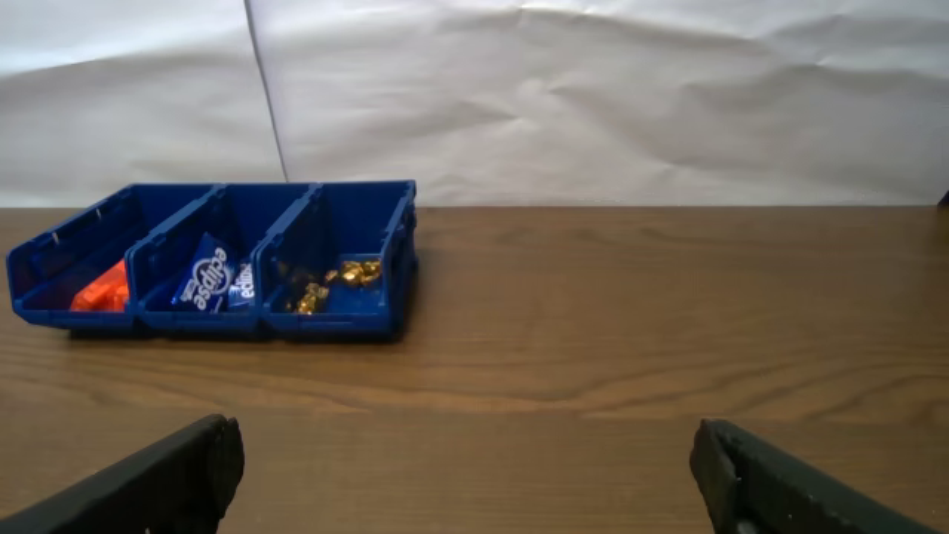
Input: How far does the hand have to reach forward to get level with the dark blue mint box seen at (294, 227)? Tell me briefly.
Output: 0.296 meters more.
Input: Is 0.68 meters more than the distance from the fingertips to the blue pack seen at (209, 276)? Return a boolean.
Output: true
Input: Does the dark blue mint box seen at (294, 227) lie left or right of the jaws? Tell me briefly.
Output: Left.
